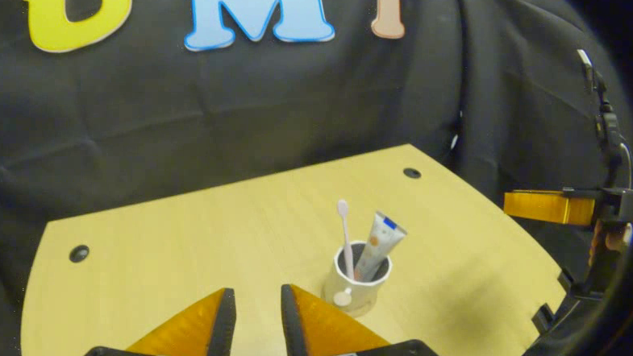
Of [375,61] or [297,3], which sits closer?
[297,3]

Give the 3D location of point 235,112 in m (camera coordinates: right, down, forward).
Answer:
(-0.193, -0.185, 0.584)

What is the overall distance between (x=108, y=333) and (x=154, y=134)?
50.6 cm

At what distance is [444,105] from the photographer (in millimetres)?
812

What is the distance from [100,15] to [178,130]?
383 millimetres

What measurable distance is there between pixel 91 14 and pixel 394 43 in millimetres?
810

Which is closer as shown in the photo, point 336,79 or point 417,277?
point 417,277

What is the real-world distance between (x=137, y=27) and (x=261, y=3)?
283mm

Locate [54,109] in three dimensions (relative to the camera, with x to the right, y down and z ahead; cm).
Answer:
(-58.8, -19.1, 33.5)

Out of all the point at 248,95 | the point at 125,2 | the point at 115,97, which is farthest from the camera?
the point at 248,95

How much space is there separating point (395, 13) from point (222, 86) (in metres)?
0.572

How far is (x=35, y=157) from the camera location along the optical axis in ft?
1.144

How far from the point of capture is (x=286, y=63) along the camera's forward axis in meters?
0.577

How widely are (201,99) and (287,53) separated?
250 mm

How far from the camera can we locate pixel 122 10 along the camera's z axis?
0.302 metres

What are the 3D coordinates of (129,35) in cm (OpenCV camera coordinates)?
(-36.8, -35.9, 35.3)

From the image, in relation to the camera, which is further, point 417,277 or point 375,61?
point 375,61

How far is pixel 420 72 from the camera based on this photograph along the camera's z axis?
28.27 inches

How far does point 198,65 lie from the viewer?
479 mm

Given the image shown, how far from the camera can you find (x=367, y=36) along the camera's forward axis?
629mm

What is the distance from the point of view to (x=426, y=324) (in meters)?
0.315

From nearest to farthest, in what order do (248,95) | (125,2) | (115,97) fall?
(125,2) → (115,97) → (248,95)

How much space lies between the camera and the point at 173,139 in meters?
0.543
